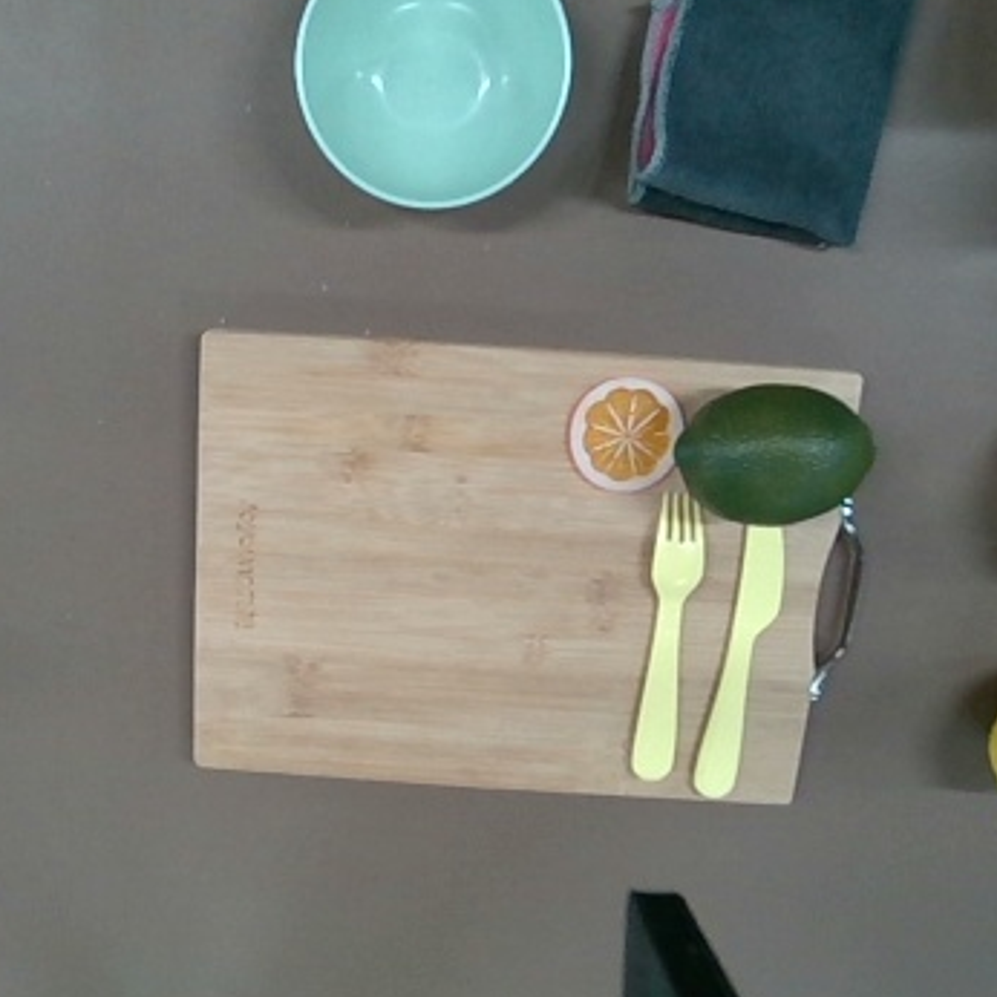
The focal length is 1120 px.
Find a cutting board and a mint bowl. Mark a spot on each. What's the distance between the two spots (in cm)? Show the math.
Cutting board: at (505, 560), depth ≈ 57.5 cm
Mint bowl: at (433, 61), depth ≈ 51.7 cm
Difference in the image plane ≈ 23.8 cm
Depth difference = 57.5 − 51.7 = 5.8 cm
Distance = √(difference in the image plane² + depth difference²) = √(23.8² + 5.8²) = 24.5 cm
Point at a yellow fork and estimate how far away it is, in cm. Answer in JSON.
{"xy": [672, 638], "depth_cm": 57.9}
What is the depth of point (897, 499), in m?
0.58
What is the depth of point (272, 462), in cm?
56.7
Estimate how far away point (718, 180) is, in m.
0.51
